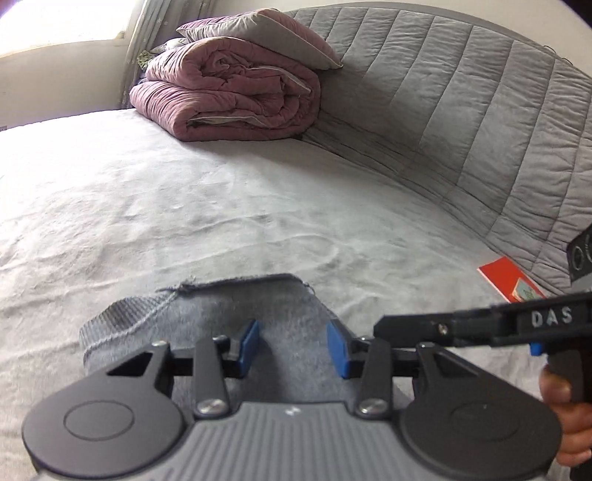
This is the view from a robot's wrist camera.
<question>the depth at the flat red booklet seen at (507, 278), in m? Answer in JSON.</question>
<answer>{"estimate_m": 0.432}</answer>
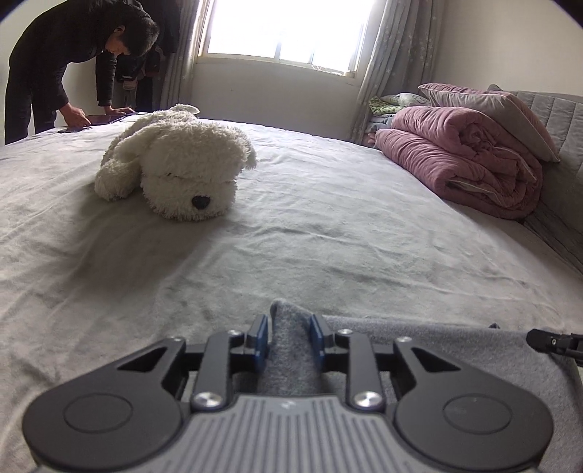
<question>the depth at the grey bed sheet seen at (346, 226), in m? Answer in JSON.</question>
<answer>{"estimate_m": 0.371}</answer>
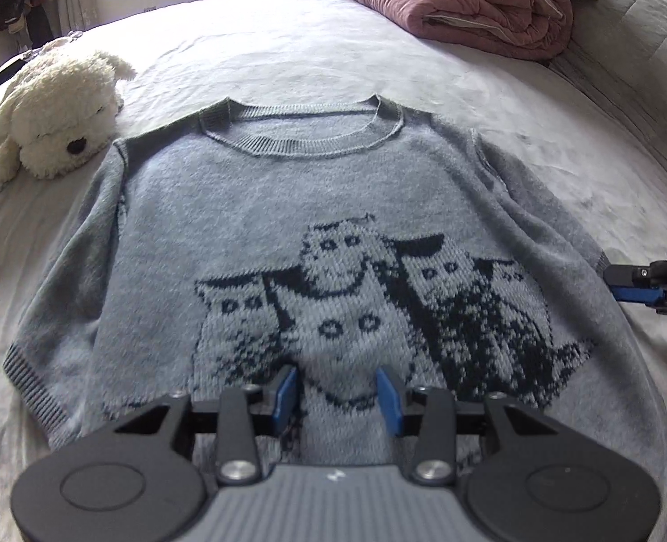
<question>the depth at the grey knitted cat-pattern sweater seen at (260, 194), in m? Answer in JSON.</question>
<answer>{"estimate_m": 0.240}</answer>
